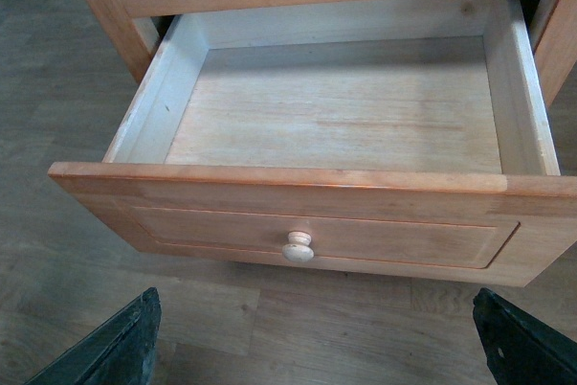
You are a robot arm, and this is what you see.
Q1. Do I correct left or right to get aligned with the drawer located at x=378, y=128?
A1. right

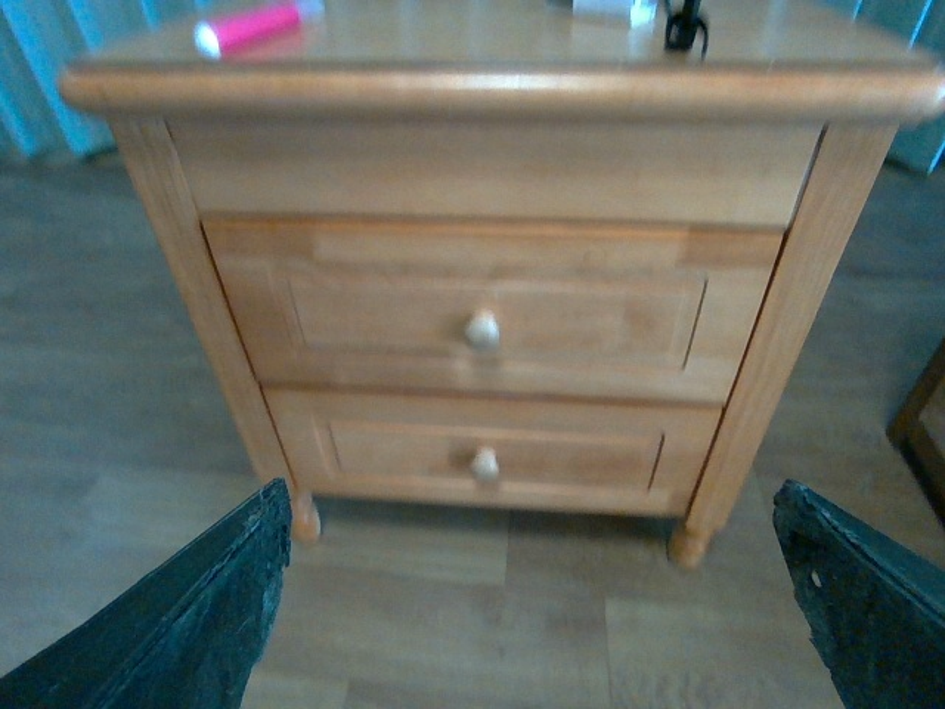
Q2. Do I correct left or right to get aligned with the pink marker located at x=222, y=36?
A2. left

